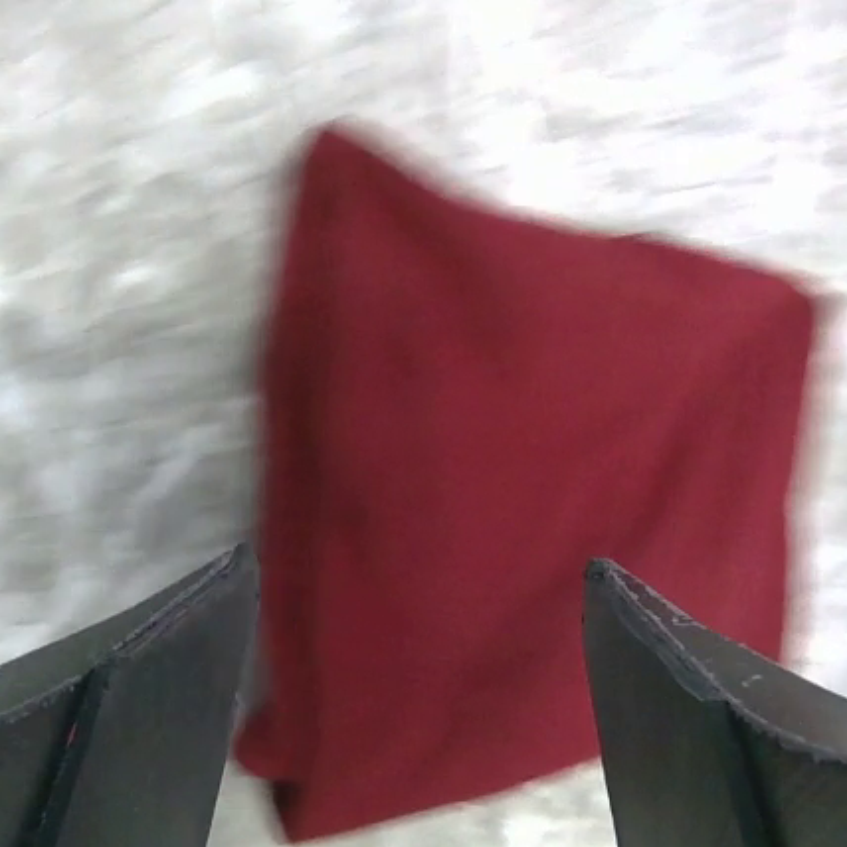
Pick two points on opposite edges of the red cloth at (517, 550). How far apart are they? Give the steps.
True size ≈ 21.3 cm
Opposite edges: (493, 793), (551, 226)
Size in pixels = √((551 - 493)² + (793 - 226)²) = 570 px
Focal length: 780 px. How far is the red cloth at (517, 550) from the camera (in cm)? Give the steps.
Distance = focal length × true size / size in pixels = 780 × 21.3 / 570 = 29.1 cm
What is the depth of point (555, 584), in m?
0.294
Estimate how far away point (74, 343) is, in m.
0.205
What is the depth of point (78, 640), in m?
0.098
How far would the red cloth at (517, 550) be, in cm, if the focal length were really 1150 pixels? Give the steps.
Distance = focal length × true size / size in pixels = 1150 × 21.3 / 570 = 43.0 cm
